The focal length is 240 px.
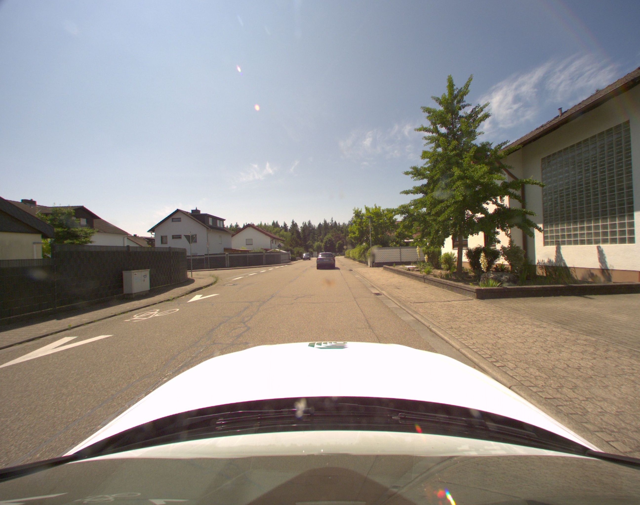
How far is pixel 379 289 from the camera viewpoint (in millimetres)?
9580

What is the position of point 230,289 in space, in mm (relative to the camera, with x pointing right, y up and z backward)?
(-4273, -1715, -10859)

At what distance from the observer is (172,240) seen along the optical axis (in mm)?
35493

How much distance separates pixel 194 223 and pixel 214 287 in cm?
2823

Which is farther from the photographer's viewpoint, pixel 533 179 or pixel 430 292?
pixel 533 179

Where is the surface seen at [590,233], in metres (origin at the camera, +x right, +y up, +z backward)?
(10.19, 0.65, -9.17)

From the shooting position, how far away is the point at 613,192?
8.29 meters

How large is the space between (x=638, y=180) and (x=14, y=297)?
59.4 ft

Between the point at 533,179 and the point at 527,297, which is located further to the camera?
the point at 533,179

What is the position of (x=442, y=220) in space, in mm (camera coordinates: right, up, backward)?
(4754, 1214, -9666)

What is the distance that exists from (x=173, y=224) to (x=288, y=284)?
106 ft

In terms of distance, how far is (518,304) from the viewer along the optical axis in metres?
6.00

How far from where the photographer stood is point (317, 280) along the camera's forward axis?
523 inches

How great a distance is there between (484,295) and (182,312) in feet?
28.5

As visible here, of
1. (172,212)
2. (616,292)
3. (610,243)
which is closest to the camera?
(616,292)

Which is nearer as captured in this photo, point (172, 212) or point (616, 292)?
point (616, 292)

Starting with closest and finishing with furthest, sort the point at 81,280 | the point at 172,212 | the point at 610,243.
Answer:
the point at 81,280 → the point at 610,243 → the point at 172,212

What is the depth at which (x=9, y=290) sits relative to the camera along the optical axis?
19.2 feet

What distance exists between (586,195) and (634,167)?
1712mm

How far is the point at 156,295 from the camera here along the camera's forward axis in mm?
9579

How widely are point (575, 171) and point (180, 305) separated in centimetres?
1547

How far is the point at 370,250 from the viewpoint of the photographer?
76.5 feet

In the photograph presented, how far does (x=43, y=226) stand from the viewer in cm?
1224
